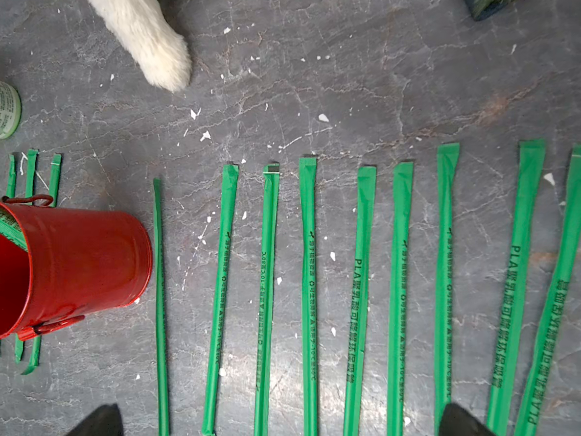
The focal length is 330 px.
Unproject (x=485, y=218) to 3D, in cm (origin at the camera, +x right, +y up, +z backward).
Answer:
(13.5, -0.1, -23.1)

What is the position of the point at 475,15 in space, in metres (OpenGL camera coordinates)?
(0.126, 0.127, -0.232)

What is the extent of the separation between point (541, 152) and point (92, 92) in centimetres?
40.9

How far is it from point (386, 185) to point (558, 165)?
4.27 inches

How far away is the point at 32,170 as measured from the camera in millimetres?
377

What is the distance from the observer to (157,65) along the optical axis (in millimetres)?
293

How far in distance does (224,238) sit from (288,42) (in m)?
0.165

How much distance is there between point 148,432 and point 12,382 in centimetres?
20.7

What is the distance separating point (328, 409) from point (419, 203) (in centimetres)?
16.7

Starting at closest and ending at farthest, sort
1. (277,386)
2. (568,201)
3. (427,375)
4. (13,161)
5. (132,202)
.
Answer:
1. (568,201)
2. (427,375)
3. (277,386)
4. (132,202)
5. (13,161)

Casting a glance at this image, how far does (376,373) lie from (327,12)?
0.886ft

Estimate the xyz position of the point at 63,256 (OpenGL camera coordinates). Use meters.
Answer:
(-0.167, -0.027, -0.239)

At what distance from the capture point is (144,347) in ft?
1.052

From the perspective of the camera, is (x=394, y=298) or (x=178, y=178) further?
(x=178, y=178)

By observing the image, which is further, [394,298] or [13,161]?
[13,161]

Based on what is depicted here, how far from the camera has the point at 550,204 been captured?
220mm

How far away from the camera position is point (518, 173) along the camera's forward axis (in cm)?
22.6

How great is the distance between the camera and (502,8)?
0.234 m

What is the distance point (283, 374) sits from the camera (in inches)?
10.76

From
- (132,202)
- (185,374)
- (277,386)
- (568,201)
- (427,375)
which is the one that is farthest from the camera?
(132,202)

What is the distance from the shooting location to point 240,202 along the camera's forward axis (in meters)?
0.293

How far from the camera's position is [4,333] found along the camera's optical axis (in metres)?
0.220

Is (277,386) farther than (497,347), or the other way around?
(277,386)
